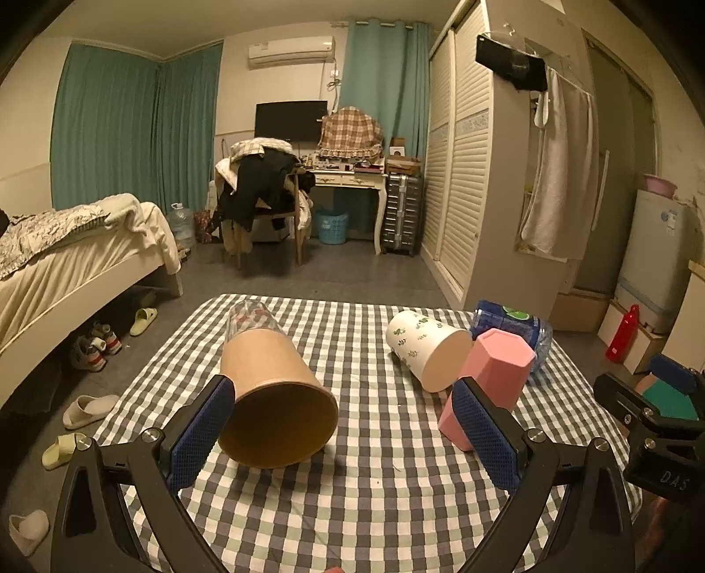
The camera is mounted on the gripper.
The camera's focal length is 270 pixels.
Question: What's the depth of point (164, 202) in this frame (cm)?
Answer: 280.4

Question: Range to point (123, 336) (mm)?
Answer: 1057

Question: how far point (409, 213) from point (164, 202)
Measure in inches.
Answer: 117.9

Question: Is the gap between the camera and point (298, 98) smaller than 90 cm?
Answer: No.

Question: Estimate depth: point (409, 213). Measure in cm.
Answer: 217.6

